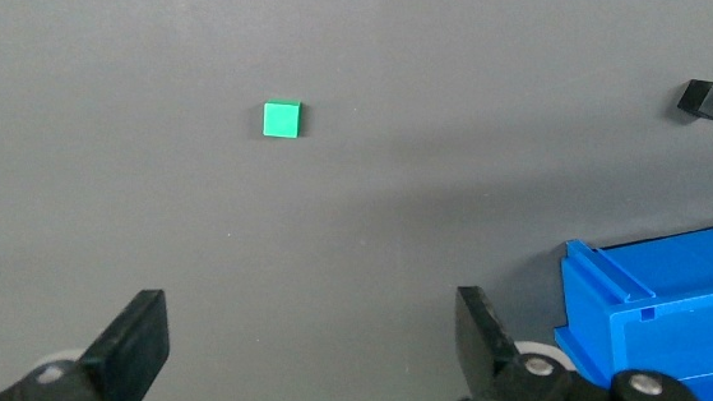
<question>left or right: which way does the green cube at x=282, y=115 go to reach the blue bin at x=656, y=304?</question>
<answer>right</answer>
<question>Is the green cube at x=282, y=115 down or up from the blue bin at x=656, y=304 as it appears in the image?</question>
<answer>up</answer>
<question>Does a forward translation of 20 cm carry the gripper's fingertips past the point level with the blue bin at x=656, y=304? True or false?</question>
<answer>false</answer>
